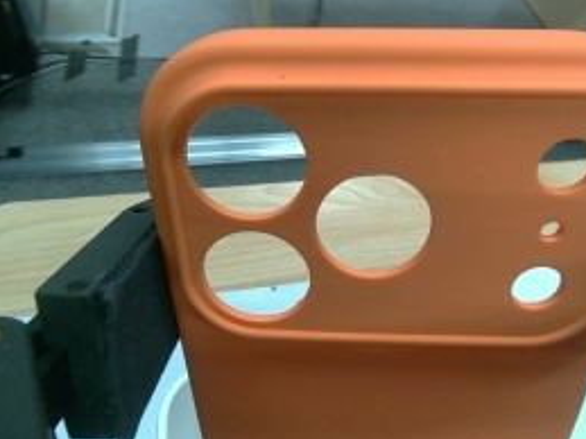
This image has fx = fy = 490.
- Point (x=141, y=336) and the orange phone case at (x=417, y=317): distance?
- About 44 millimeters.
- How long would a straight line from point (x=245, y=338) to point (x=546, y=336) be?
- About 52 millimeters.
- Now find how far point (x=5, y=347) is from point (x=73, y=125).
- About 1428 millimeters.
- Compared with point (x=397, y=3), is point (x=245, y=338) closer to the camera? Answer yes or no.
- Yes.
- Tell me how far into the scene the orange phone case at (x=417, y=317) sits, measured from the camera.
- About 82 millimeters.
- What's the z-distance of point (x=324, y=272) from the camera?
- About 80 millimeters.
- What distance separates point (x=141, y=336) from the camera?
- About 78 millimeters.
